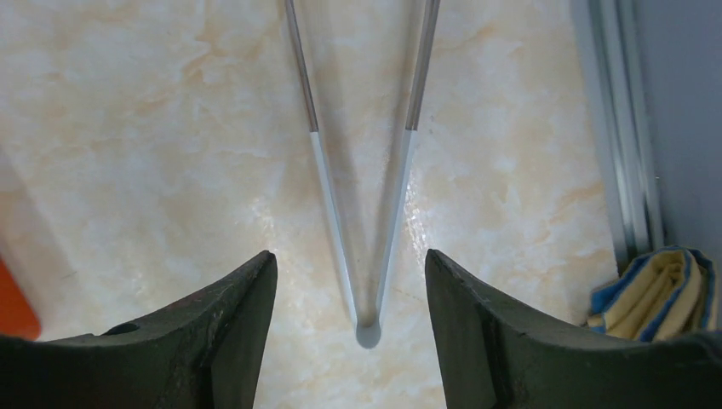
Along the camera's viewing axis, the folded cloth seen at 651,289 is 26.3 cm out.
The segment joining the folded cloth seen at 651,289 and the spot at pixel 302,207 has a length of 25.7 cm.
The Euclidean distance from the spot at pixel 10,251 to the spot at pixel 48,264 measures 2.3 cm.
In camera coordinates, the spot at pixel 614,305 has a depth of 26.1 cm.
